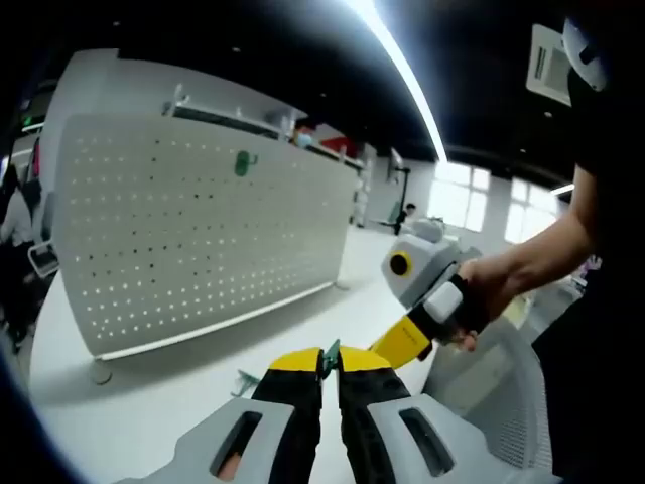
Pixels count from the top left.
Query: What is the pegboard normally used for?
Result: Hanging tools or small items
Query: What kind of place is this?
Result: An indoor office or workshop
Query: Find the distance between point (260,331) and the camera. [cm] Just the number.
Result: 40
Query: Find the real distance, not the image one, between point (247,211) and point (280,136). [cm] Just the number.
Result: 260
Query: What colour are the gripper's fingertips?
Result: Yellow
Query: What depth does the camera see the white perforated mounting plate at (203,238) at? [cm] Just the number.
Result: 31
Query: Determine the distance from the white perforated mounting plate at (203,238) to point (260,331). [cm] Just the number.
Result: 22
